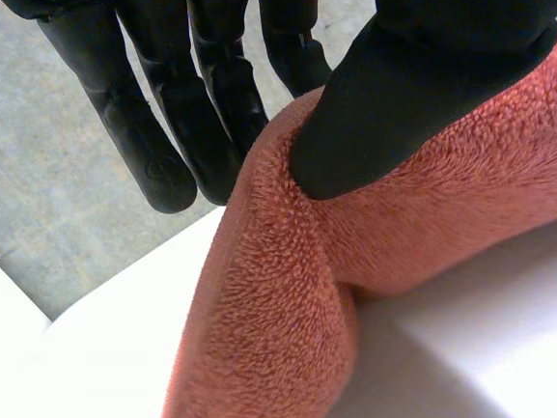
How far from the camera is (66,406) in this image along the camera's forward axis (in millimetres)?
357

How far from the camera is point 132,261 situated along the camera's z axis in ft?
2.239

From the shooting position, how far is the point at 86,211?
2.118ft

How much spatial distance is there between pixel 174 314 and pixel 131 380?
83 mm

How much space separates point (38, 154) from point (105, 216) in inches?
5.71

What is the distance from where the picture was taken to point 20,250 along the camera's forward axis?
0.632 metres

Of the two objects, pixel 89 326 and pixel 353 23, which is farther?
pixel 353 23

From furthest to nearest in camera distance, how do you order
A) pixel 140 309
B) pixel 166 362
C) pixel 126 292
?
1. pixel 126 292
2. pixel 140 309
3. pixel 166 362

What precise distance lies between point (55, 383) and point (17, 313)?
23.7cm

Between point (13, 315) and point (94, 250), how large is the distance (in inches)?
5.95

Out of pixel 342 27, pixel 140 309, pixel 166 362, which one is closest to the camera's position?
pixel 166 362

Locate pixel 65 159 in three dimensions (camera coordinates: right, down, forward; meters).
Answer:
(-0.355, -0.082, 0.621)

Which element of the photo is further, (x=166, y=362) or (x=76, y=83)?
(x=76, y=83)

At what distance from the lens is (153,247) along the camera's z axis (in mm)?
687

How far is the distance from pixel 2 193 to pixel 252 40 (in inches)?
19.31

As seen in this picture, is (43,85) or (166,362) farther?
(43,85)

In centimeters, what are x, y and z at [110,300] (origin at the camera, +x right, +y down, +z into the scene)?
(-25.6, 14.0, 57.0)

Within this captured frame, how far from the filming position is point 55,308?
2.176ft

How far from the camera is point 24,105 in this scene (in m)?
0.590

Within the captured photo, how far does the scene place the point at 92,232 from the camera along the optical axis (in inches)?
25.78

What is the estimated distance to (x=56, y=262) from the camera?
650 millimetres

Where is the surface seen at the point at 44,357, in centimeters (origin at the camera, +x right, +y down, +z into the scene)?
(-32.1, 20.4, 51.2)

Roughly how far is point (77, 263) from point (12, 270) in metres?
0.104
